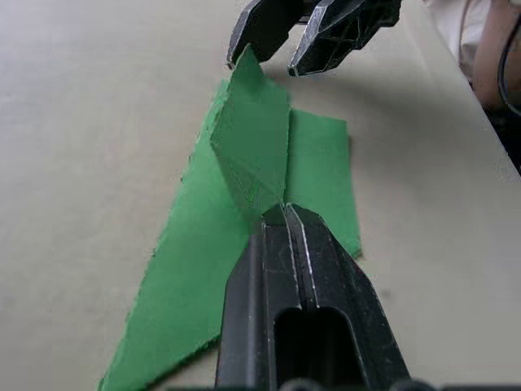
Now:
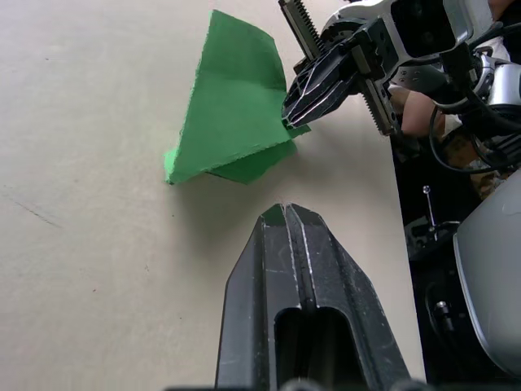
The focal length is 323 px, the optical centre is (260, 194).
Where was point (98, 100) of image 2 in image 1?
[73, 155]
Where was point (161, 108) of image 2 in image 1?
[168, 146]
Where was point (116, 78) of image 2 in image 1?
[102, 120]
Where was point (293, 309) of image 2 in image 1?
on the gripper
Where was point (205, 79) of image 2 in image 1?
moved
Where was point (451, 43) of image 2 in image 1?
out of view
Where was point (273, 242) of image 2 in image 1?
on the gripper
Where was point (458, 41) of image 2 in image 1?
out of view
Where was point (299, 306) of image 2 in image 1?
on the gripper
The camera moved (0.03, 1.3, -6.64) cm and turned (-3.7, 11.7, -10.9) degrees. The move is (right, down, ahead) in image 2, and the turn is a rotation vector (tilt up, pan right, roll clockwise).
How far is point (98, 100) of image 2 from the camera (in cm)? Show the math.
Match in image 1: (73, 155)
Lens distortion: small
Corrected for the turn = (73, 155) rotated by (3.7, -11.7, 10.9) degrees = (-16, 78)
Shift in x = -16 - 98 = -114 px
Pixels from centre = -16 - 260 = -276 px
Depth = (focal length * move right - pixels from centre * move ahead) / shift = (323 * 0.03 - (-276) * (-6.64)) / (-114) = (9.69 - 1832.64) / (-114) = -1822.95 / (-114) = 16.0 cm
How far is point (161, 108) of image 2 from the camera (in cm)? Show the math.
Match in image 1: (168, 146)
Lens distortion: small
Corrected for the turn = (168, 146) rotated by (3.7, -11.7, 10.9) degrees = (104, 95)
Shift in x = 104 - 161 = -57 px
Pixels from centre = 104 - 260 = -156 px
Depth = (focal length * move right - pixels from centre * move ahead) / shift = (323 * 0.03 - (-156) * (-6.64)) / (-57) = (9.69 - 1035.84) / (-57) = -1026.15 / (-57) = 18.0 cm
